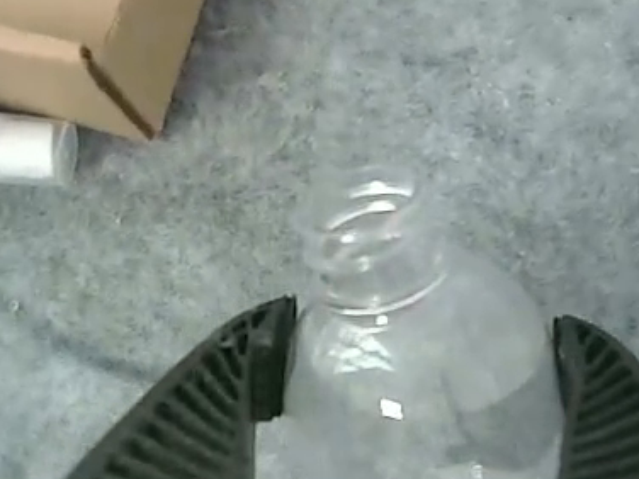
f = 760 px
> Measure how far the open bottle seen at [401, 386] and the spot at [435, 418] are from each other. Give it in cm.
0.8 cm.
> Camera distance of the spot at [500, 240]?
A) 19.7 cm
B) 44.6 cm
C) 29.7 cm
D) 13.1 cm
A) 19.7 cm
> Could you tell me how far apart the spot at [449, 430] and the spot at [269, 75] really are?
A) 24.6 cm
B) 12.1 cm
B) 12.1 cm
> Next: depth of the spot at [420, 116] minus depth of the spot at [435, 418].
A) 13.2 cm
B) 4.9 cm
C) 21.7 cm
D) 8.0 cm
D) 8.0 cm
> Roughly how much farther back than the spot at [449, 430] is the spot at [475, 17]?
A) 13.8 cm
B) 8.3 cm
B) 8.3 cm
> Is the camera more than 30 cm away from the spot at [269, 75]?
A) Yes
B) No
B) No
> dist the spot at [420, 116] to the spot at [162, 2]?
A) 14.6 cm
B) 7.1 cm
B) 7.1 cm
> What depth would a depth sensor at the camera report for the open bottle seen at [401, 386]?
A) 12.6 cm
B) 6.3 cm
A) 12.6 cm
